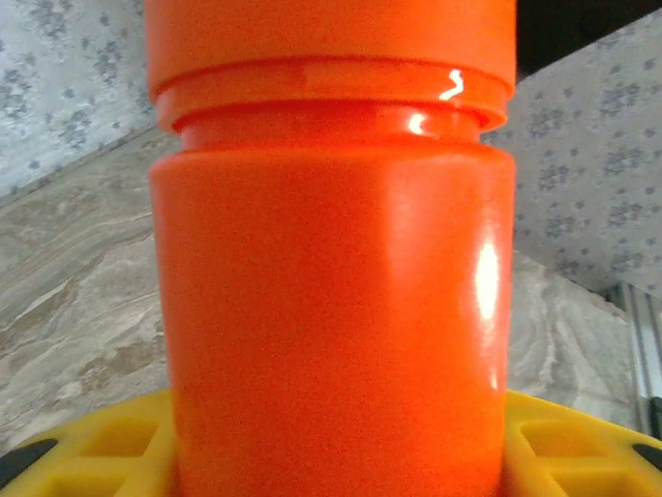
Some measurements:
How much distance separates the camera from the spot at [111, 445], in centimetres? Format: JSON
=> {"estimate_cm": 6.7}
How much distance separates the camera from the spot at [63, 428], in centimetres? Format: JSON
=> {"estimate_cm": 6.5}
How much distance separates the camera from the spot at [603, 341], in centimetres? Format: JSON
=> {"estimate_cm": 54.8}
